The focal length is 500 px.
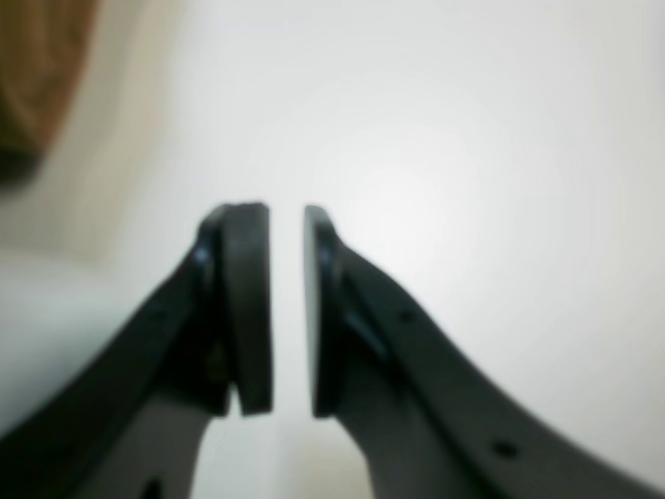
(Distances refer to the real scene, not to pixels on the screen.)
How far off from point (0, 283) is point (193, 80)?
9.2 centimetres

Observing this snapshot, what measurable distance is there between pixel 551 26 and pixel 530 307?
123 mm

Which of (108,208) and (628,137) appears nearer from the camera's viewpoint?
(108,208)

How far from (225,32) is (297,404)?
13.3cm

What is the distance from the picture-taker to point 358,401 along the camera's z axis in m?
0.087

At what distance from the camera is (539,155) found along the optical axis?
0.207 metres

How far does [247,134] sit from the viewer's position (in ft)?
0.573

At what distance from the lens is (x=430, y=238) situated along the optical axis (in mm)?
185

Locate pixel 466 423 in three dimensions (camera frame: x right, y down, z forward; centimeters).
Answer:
(1.6, 2.1, 6.1)

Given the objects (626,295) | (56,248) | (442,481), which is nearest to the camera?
(442,481)

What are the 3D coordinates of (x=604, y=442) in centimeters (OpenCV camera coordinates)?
(9.6, 6.9, 18.3)

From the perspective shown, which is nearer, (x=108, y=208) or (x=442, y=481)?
(x=442, y=481)

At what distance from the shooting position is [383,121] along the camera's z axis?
0.629 feet

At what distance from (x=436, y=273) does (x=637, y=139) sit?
11.3 centimetres

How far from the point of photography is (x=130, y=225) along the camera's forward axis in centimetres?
15.5

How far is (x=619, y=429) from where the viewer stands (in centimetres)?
18.6

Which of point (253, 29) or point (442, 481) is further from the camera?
point (253, 29)

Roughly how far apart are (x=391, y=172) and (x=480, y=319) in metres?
0.062

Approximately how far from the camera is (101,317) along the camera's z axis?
0.145 meters

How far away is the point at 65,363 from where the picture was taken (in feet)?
0.456

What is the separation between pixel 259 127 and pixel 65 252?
3.04 inches

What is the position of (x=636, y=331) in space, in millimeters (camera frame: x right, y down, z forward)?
(114, 32, 199)

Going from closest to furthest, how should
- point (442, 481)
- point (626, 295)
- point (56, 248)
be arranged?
point (442, 481), point (56, 248), point (626, 295)
